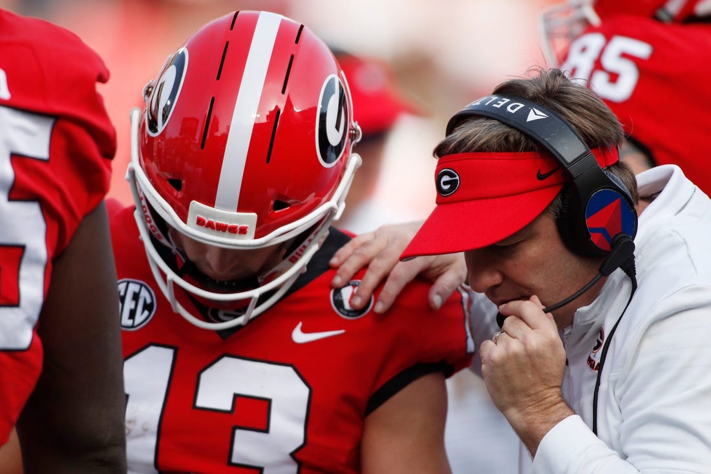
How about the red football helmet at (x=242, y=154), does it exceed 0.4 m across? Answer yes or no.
no
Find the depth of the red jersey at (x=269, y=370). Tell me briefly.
It's roughly 1.36 m from the lens.
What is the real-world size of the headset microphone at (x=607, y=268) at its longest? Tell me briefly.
0.15 m end to end.
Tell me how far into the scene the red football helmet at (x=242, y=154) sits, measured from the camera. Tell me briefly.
Maybe 1.25 m.
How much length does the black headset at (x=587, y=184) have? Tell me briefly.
0.20 m, roughly.
